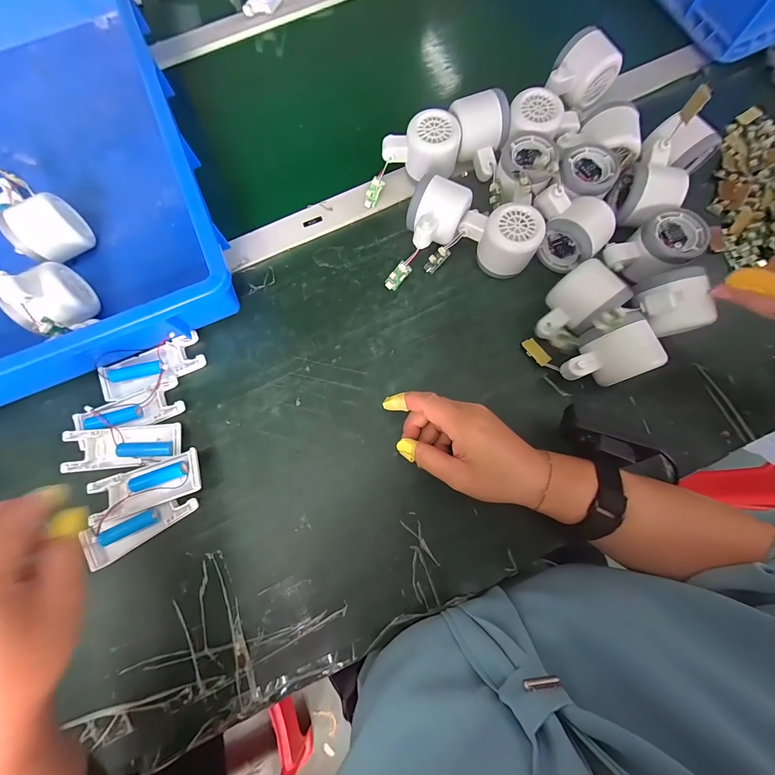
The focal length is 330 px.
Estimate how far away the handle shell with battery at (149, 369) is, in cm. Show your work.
Edges: (103, 399), (204, 356)
Real size ≈ 11.6 cm
Size in pixels = √((204 - 103)² + (399 - 356)²) = 110 px
Distance = focal length · real size / size in pixels = 330 · 11.6 / 110 = 34.8 cm
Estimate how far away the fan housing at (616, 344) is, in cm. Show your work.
Edges: (559, 371), (655, 335)
Real size ≈ 9.9 cm
Size in pixels = √((655 - 559)² + (371 - 335)²) = 103 px
Distance = focal length · real size / size in pixels = 330 · 9.9 / 103 = 31.7 cm
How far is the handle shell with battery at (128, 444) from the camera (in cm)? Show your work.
Edges: (63, 441), (182, 431)
Real size ≈ 11.8 cm
Size in pixels = √((182 - 63)² + (441 - 431)²) = 119 px
Distance = focal length · real size / size in pixels = 330 · 11.8 / 119 = 32.7 cm
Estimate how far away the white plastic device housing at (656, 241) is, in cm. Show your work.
Edges: (608, 268), (706, 222)
Real size ≈ 11.1 cm
Size in pixels = √((706 - 608)² + (268 - 222)²) = 108 px
Distance = focal length · real size / size in pixels = 330 · 11.1 / 108 = 33.9 cm
